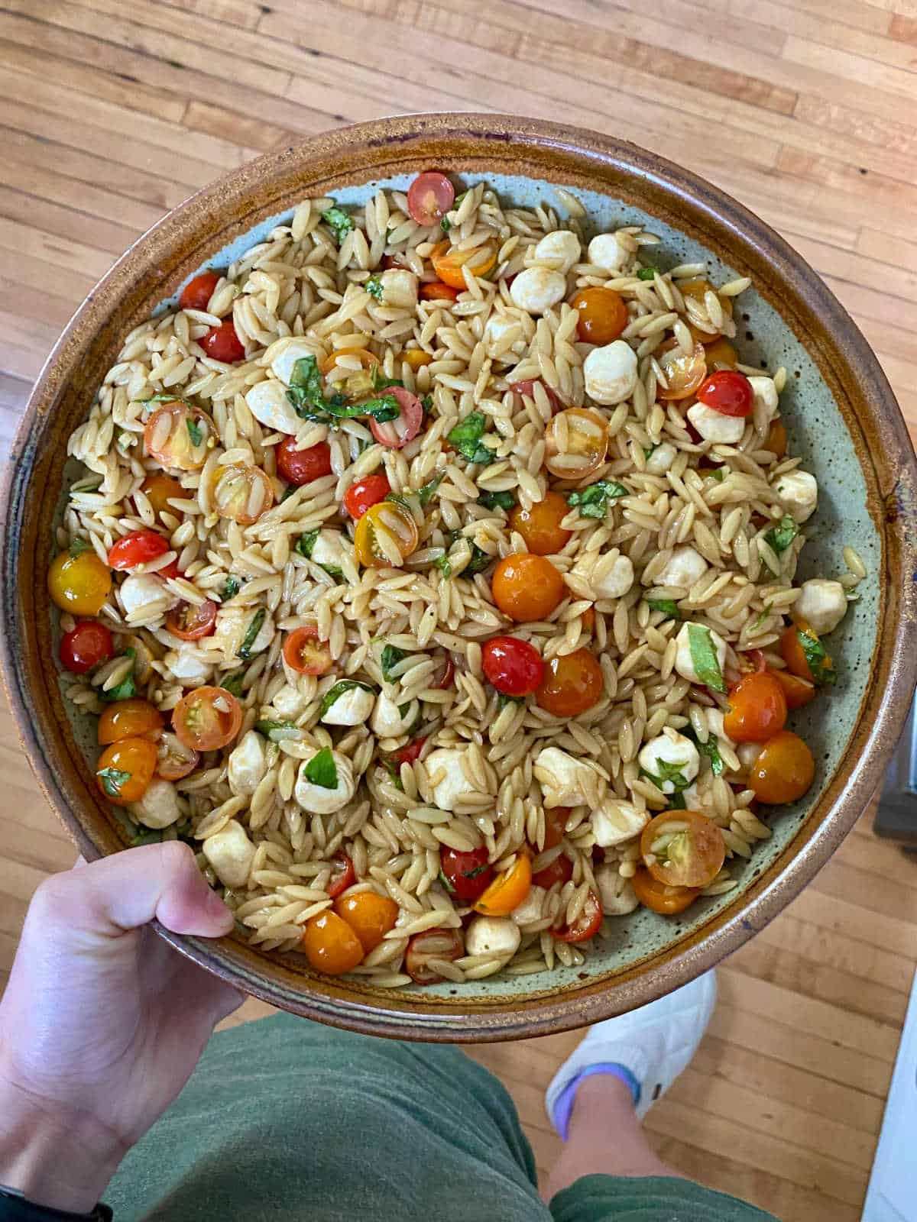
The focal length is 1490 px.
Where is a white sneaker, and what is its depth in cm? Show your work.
Position in the image: (639, 1049)
Edge pixels: (547, 1110), (715, 997)
Apparent span = √((715 - 547)² + (1110 - 997)²) = 202 px
Physical span ≈ 19.0 cm
Distance from the camera = focal length × physical span / apparent span = 1490 × 19.0 / 202 = 140.1 cm
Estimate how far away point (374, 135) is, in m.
1.023
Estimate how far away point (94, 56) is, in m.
1.382
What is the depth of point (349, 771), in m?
0.996
